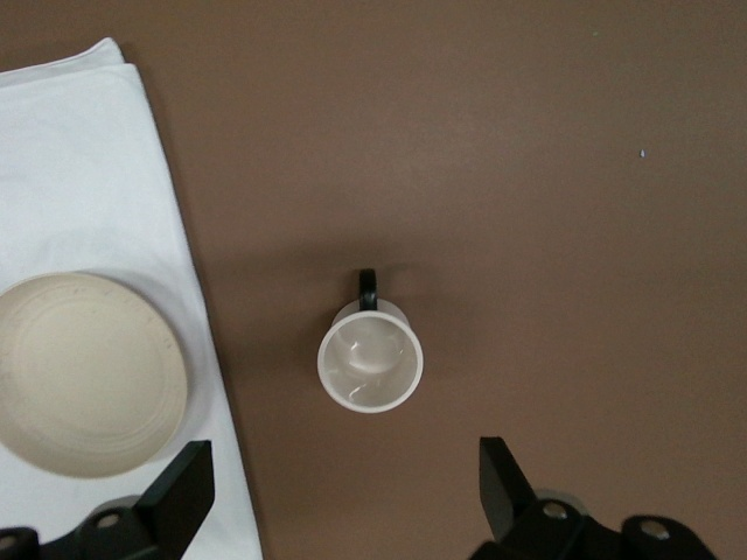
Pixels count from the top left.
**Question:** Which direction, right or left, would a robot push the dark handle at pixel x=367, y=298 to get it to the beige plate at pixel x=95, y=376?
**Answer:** left

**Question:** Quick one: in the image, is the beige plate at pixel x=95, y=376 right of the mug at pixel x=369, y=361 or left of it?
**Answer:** left

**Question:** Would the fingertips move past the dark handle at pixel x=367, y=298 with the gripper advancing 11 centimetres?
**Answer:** no

